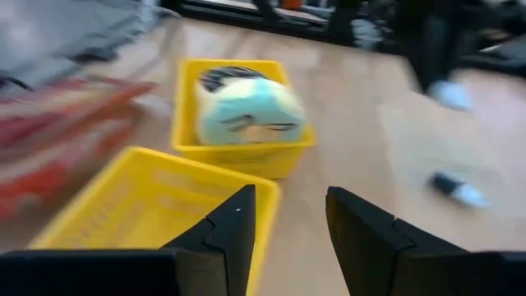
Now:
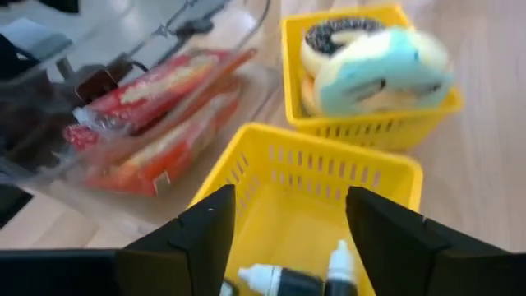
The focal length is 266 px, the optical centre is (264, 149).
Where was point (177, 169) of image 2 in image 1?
[48, 190]
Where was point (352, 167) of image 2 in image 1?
[226, 189]
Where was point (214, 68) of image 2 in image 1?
[105, 95]
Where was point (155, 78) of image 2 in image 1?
[37, 98]
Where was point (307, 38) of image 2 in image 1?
[199, 77]
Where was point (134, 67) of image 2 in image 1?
[9, 83]
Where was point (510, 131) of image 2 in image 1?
[354, 166]
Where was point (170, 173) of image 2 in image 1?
[38, 192]
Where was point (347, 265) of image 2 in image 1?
hidden
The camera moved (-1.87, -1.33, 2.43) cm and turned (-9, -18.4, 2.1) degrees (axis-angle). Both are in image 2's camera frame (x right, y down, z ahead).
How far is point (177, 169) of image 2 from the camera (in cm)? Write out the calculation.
Same point in image 1: (48, 190)
Lens distortion: small
With the camera's turn undone = (48, 190) rotated by (9, 18.4, -2.1) degrees = (166, 149)
Parallax in y = 149 - 169 = -20 px
Pixels from centre = 149 - 149 = 0 px
Depth = (focal length × move down - pixels from centre × move ahead) / parallax = (266 × (-1.33) - 0 × 2.43) / (-20) = (-353.78 - 0) / (-20) = -353.78 / (-20) = 17.7 cm
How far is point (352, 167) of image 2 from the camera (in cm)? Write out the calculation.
Same point in image 1: (226, 189)
Lens distortion: small
With the camera's turn undone = (226, 189) rotated by (9, 18.4, -2.1) degrees = (313, 146)
Parallax in x = 313 - 352 = -39 px
Pixels from centre = 313 - 264 = 49 px
Depth = (focal length × move right - pixels from centre × move ahead) / parallax = (266 × (-1.87) - 49 × 2.43) / (-39) = (-497.42 - 119.07) / (-39) = -616.49 / (-39) = 15.8 cm
